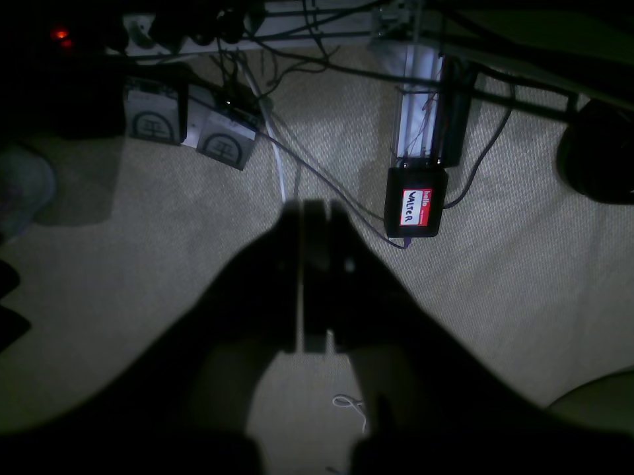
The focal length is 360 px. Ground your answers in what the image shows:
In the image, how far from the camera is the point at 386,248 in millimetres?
694

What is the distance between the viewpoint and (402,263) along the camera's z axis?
2.325ft

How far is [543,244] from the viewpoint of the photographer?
2.193ft

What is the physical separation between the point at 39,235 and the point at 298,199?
0.539 metres

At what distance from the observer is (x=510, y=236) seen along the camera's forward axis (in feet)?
2.175

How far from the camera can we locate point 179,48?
467 millimetres

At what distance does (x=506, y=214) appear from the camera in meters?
0.643

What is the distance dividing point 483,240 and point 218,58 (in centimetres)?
55.0

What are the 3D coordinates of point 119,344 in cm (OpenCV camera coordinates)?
(-48.4, 26.2, 86.7)

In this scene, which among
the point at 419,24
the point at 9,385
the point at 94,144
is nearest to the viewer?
the point at 419,24

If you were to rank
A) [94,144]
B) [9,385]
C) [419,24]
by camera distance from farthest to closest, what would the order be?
[9,385] → [94,144] → [419,24]

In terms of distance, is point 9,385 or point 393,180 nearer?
point 393,180

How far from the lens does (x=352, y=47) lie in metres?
0.529

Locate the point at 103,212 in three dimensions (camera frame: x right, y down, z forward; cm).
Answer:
(-41.1, -4.9, 68.2)

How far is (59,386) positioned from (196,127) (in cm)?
87.2

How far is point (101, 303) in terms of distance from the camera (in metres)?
0.804

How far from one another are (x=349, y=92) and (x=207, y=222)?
34.9cm

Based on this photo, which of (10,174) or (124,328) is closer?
(10,174)

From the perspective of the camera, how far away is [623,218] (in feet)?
2.080

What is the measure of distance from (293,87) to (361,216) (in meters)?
0.251

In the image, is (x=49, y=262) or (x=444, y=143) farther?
(x=49, y=262)

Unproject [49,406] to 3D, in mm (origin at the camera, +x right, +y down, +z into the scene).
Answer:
(-777, 490, 1012)

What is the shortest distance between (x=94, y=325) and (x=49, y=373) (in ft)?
0.861
